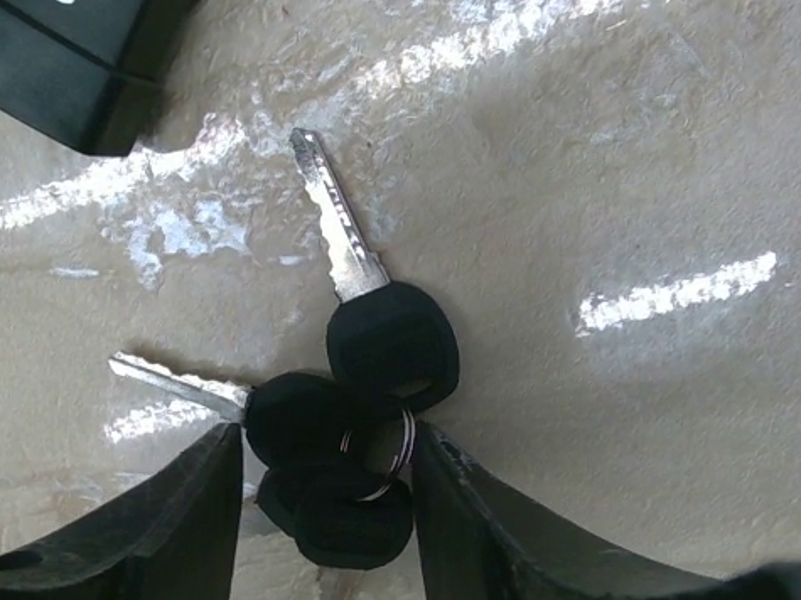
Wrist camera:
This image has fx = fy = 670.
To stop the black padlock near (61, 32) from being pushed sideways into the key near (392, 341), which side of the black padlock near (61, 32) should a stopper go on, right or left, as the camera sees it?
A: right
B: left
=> A
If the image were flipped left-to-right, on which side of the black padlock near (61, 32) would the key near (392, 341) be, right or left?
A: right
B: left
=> B
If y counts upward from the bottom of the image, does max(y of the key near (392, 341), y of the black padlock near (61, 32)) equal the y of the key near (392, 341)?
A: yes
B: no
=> B
